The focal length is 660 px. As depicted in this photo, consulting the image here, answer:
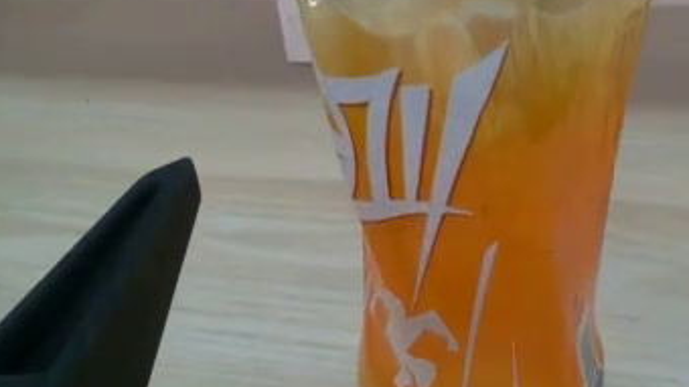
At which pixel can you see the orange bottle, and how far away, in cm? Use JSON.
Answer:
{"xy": [475, 286], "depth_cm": 12.8}

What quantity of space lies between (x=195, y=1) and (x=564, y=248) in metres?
0.46

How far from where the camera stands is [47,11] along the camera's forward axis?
1.819 ft

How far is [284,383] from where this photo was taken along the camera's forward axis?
22.7 centimetres

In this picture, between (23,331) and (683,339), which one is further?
(683,339)

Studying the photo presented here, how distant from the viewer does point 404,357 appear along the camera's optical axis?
0.15 m

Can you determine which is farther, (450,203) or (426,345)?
(426,345)

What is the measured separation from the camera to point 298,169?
1.068 feet

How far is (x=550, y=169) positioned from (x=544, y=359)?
0.05 meters

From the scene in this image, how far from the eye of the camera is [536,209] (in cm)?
11.7

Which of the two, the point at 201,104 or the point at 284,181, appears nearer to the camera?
the point at 284,181

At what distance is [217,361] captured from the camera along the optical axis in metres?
0.24

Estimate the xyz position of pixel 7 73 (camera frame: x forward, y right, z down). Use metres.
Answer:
(0.464, -0.220, -0.078)

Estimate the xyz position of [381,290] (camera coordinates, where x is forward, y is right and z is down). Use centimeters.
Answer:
(14.3, 0.8, 2.1)

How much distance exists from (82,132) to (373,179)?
307 millimetres

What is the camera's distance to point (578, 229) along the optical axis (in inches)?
5.00

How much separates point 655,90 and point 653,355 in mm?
177

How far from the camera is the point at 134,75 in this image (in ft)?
1.43
